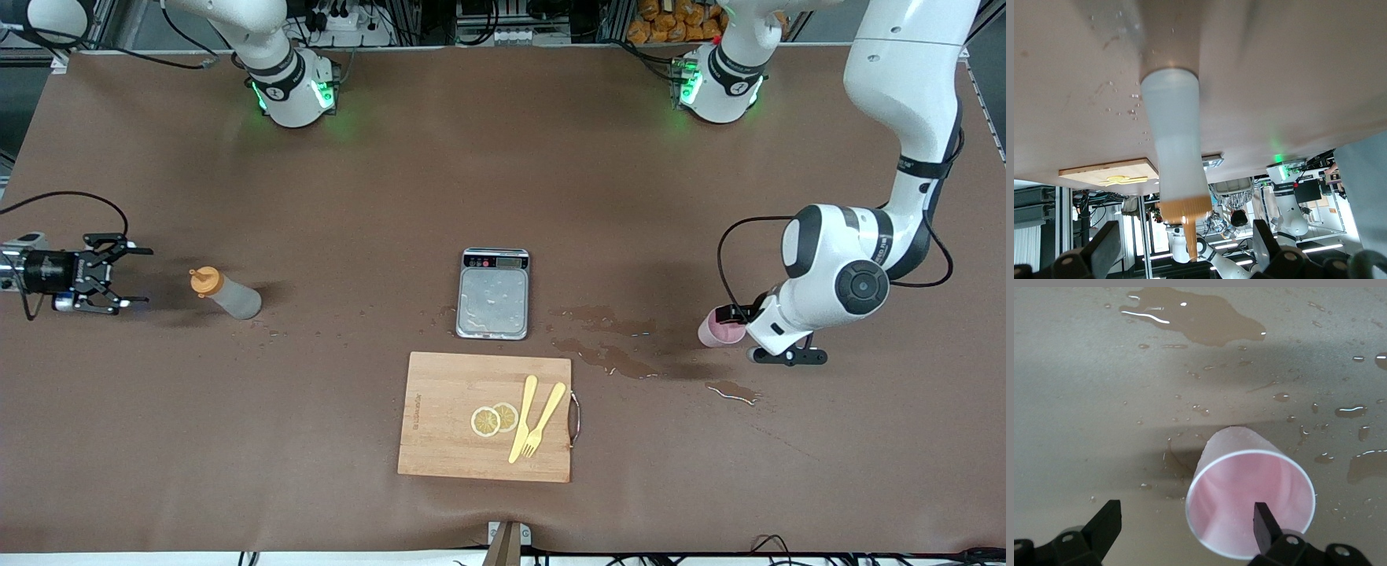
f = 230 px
- Looking at the image, how far left or right of the fingertips is the bottle at (1174, 169)?
- left 1.6 cm
- Quick check: fingertips to the bottle at (1174, 169), along the approach axis, how far?
- ~6.3 cm
- Tell me the up/down offset of the bottle at (1174, 169) relative to the end effector's line of sight in the wrist image.
- up 2.4 cm
